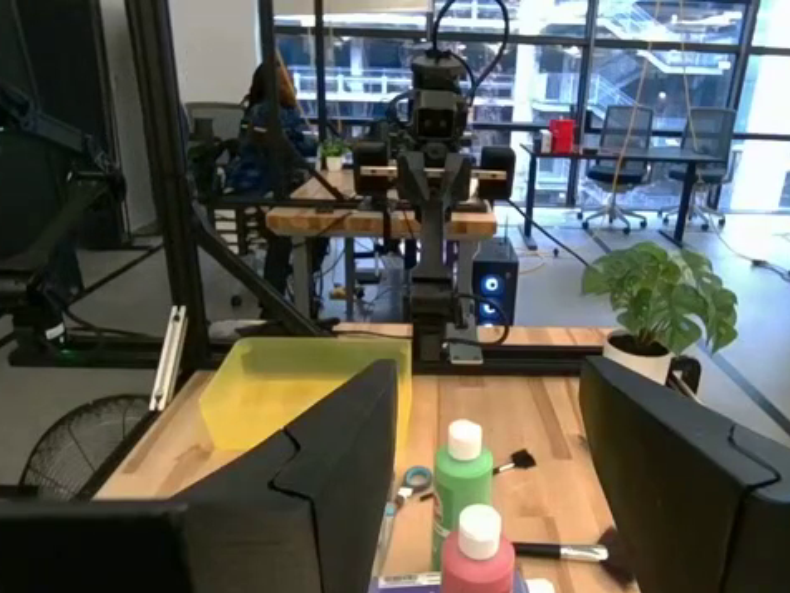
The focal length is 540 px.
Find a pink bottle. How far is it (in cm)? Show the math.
Pixel: (477, 548)
Edge pixels: (443, 551), (513, 551)
Size in pixels = 513 - 443 = 70 px
Real size ~ 4.6 cm
Depth = focal length * real size / size in pixels = 540 * 4.6 / 70 = 35.5 cm
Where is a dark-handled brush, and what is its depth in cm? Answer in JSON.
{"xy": [521, 457], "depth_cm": 66.0}
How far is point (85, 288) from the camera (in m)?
3.330
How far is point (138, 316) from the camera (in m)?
3.021
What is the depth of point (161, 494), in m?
0.581
